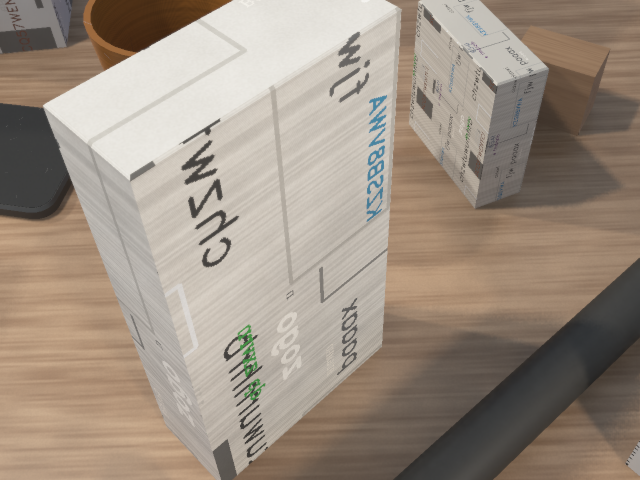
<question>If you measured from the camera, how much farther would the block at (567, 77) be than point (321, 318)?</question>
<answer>The front-to-back separation from point (321, 318) back to the block at (567, 77) is 12.2 cm.</answer>
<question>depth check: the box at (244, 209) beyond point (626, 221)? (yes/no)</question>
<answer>No.</answer>
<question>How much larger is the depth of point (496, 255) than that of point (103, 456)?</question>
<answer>Measured from the camera, point (496, 255) sits behind point (103, 456) by 6.1 cm.</answer>
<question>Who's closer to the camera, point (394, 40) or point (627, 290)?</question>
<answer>Depth-wise, of point (394, 40) and point (627, 290), the nearer is point (394, 40).</answer>
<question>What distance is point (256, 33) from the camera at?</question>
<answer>The picture puts point (256, 33) at a depth of 21.3 cm.</answer>
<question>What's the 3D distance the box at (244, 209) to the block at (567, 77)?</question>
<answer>The segment joining the box at (244, 209) and the block at (567, 77) has a length of 25.8 cm.</answer>
